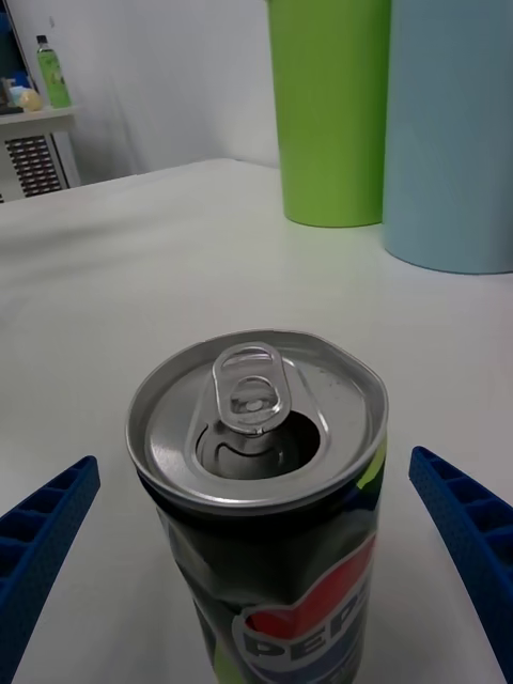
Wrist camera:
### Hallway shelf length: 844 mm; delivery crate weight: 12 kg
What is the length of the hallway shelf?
The hallway shelf is 844 mm long.

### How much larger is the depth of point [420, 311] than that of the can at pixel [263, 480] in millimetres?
Around 233 mm.

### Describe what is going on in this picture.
An opened Pepsi can stands on a white surface, with blue gripper fingers on either side of it. Behind it are a green container and a light blue one, next to a pale wall. In the far corner, a bottle of green liquid stands on a ledge.

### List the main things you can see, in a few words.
Drink can, green container, light blue container, bottle, gripper fingers

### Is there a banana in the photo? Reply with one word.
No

